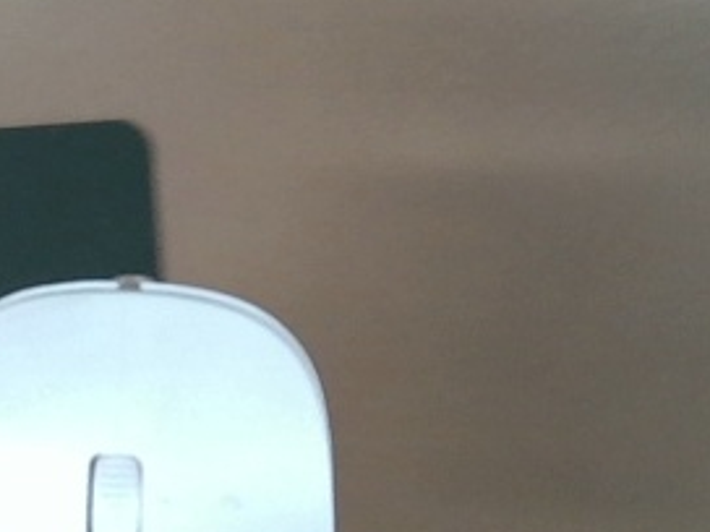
Prompt: What is the depth value of the surface at column 434, row 243 (inches)? Leave out the unit.
Response: 13.6

Prompt: From where this photo was taken, how far away is the surface at column 382, row 105 (inches)? Leave out the unit.
Response: 13.1

Prompt: what depth is the surface at column 612, row 74 at
Use inches. Leave out the unit.
Response: 13.3

Prompt: Estimate the distance that separates the surface at column 434, row 243 and the surface at column 392, row 123. Use inches. Leave out the unit.
Response: 1.7

Prompt: I want to know how far the surface at column 528, row 379 is from the camera. Use inches. Leave out the unit.
Response: 14.2

